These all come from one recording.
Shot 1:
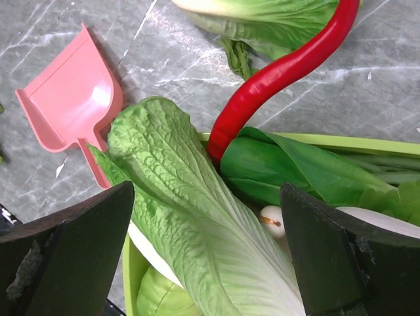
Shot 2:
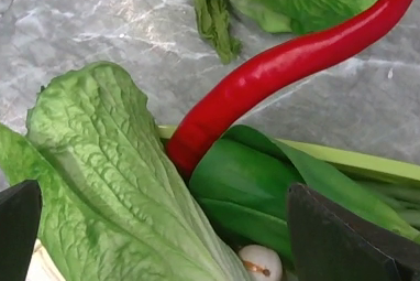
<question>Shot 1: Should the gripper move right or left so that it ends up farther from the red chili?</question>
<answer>Left.</answer>
